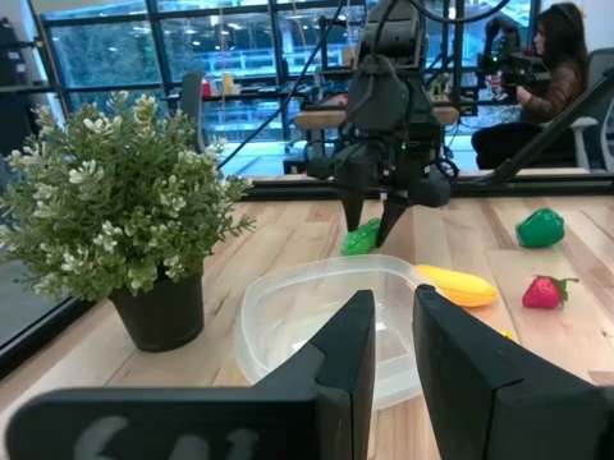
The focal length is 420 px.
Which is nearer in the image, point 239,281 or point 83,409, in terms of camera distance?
point 83,409

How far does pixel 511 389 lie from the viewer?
2.14 inches

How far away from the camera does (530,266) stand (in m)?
0.473

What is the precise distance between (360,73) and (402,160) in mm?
123

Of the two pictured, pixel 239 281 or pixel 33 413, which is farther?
pixel 239 281

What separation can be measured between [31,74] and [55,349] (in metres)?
4.088

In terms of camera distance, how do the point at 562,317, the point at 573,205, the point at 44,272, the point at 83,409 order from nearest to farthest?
1. the point at 83,409
2. the point at 44,272
3. the point at 562,317
4. the point at 573,205

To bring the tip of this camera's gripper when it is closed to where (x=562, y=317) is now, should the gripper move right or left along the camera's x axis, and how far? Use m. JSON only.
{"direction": "right", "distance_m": 0.227}

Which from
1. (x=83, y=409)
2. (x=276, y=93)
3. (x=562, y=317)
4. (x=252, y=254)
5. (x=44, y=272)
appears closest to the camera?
(x=83, y=409)

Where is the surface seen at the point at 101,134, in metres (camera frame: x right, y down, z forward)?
(-0.143, -0.067, 0.307)

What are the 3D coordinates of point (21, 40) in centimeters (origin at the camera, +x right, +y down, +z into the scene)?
(-231.9, -155.3, 365.2)

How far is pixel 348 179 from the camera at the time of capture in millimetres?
478

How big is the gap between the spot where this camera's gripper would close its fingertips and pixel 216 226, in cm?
27.0

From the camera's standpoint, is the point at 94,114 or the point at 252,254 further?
the point at 252,254

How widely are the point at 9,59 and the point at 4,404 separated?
13.477ft

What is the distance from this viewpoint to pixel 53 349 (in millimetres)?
423

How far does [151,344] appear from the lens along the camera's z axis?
40.1cm

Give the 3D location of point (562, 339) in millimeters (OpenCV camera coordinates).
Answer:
(232, 100, 351)

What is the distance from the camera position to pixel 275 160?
10.727 ft

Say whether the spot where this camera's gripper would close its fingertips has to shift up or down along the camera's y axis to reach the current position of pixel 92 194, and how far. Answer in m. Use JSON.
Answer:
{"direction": "up", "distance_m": 0.045}

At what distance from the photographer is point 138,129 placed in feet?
1.051

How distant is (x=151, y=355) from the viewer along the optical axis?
0.399 m

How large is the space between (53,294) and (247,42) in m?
3.523

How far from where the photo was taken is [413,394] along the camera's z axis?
291 millimetres

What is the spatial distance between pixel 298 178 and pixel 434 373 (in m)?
0.799

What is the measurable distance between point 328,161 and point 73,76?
3998mm

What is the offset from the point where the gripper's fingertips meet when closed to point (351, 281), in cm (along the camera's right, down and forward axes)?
(2.5, 3.3, 32.0)
